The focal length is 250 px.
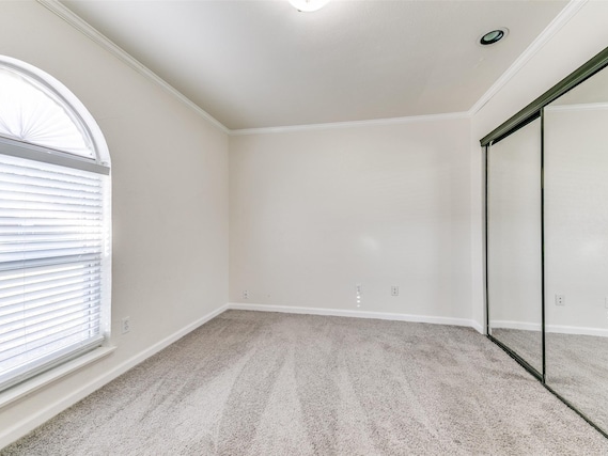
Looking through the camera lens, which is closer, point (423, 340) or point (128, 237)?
point (128, 237)

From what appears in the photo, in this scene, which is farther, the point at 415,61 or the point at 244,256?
the point at 244,256

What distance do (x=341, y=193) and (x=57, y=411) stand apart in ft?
10.5

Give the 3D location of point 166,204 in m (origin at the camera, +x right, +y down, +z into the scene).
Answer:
(-1.38, -0.24, 2.48)

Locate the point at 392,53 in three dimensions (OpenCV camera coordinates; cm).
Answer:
(71, -140, 196)

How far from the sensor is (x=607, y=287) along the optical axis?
1422 millimetres

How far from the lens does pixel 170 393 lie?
5.83ft

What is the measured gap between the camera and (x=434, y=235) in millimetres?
3089

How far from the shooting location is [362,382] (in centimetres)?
190

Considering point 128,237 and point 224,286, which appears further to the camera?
point 224,286

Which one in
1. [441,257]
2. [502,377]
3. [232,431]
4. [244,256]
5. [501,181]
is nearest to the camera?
[232,431]

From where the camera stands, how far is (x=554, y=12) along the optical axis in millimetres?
1579

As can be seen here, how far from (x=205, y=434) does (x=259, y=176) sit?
290 cm

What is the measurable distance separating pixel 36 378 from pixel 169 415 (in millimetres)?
837

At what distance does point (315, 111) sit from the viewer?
2.98 meters

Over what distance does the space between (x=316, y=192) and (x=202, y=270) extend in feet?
5.92

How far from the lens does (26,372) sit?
149 centimetres

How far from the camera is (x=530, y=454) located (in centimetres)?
129

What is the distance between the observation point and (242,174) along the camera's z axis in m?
3.63

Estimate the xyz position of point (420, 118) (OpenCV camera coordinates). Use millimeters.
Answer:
(1473, -1393, 3100)

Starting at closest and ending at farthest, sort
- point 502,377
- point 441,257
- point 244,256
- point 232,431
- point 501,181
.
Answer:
point 232,431
point 502,377
point 501,181
point 441,257
point 244,256

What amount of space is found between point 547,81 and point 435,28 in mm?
949

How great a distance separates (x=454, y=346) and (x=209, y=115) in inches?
151
